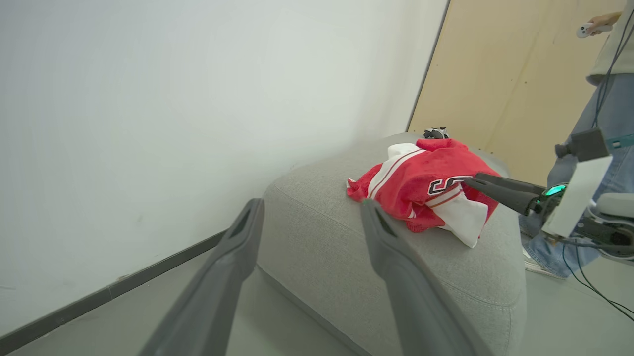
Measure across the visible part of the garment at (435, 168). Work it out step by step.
Actual span ≈ 17.9 cm
Edges: (406, 221), (451, 139)
Span in pixels = √((451 − 406)² + (221 − 139)²) = 94 px
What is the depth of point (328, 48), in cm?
91.5
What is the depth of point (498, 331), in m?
0.360
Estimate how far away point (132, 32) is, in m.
0.445
